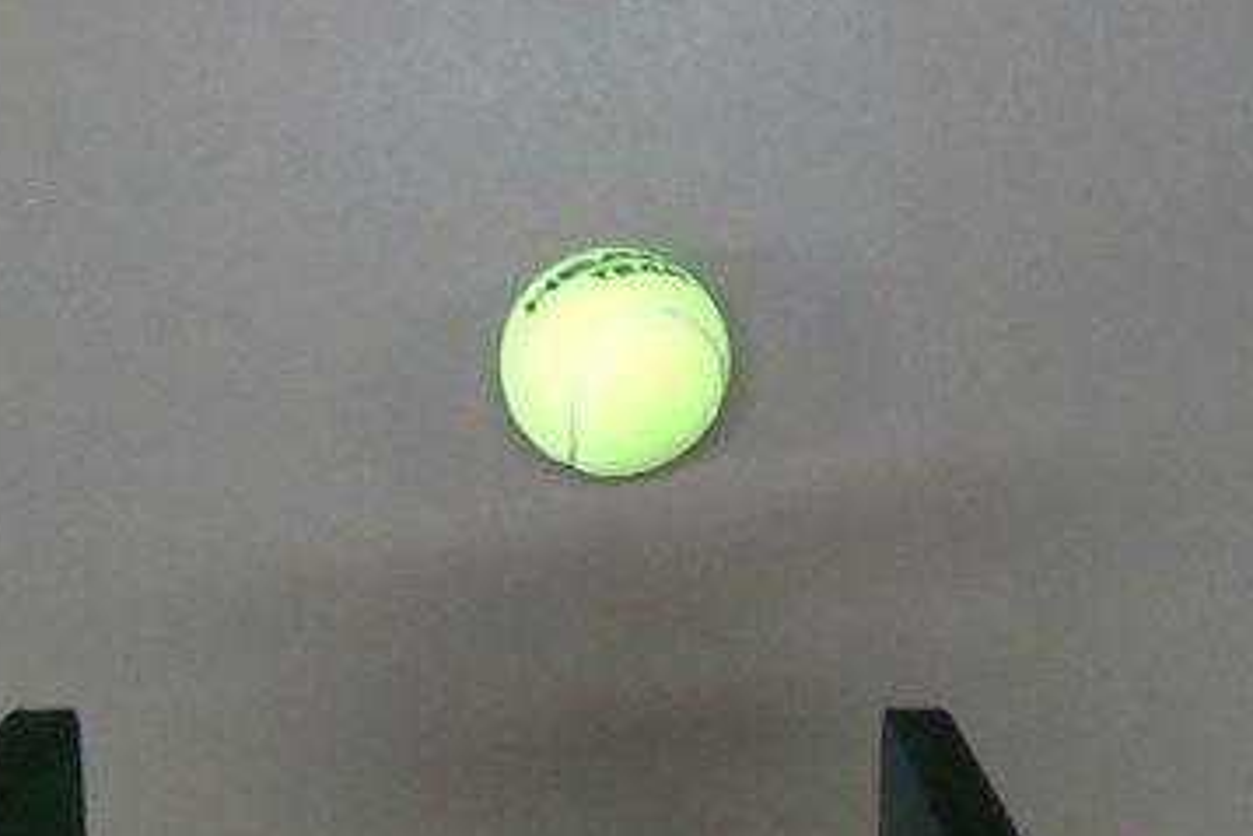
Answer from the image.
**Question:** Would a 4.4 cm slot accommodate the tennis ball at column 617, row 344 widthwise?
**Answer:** no

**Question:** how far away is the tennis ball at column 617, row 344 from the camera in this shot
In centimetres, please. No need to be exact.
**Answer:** 37 cm

